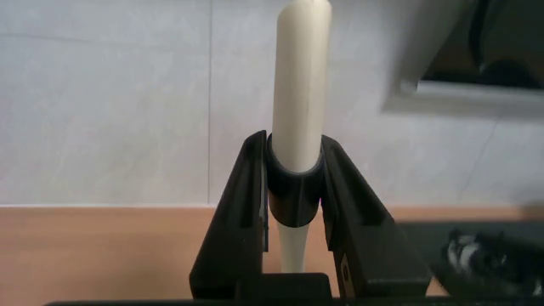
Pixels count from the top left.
Please report the distance between the lens and the spot at pixel x=353, y=86. Tell me briefly.
Answer: Approximately 67.5 centimetres.
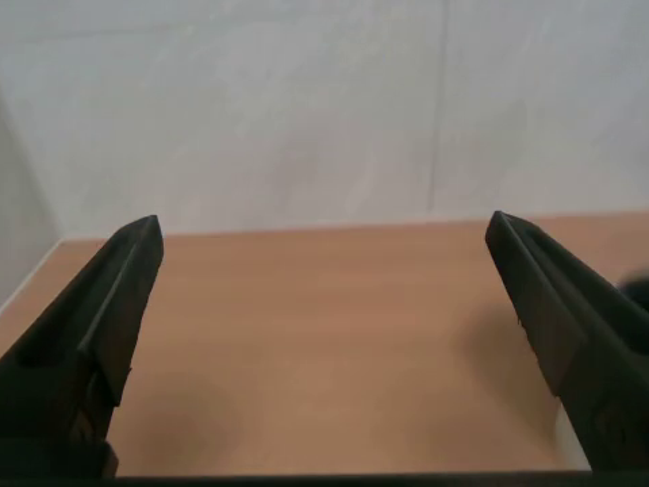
Please report the distance between the lens and the spot at pixel x=175, y=284. Tell me briefly.
Answer: Approximately 77.5 centimetres.
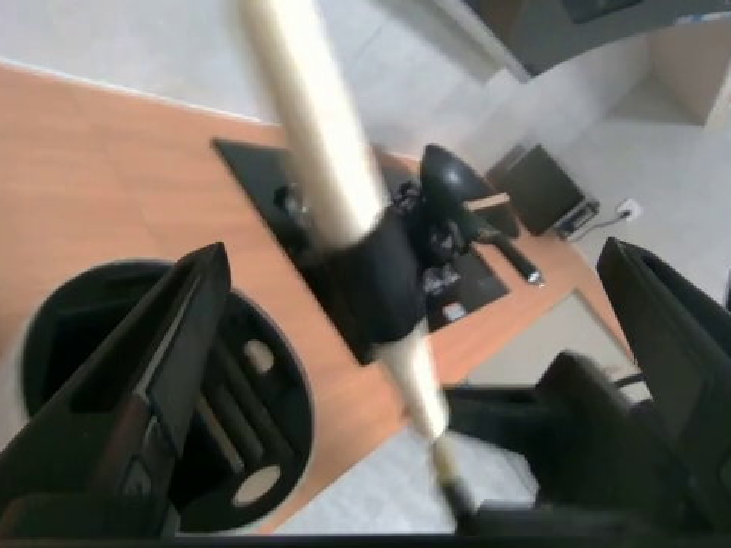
Please report the distance between the lens and the spot at pixel x=644, y=75. Tell me briefly.
Answer: Approximately 178.5 centimetres.
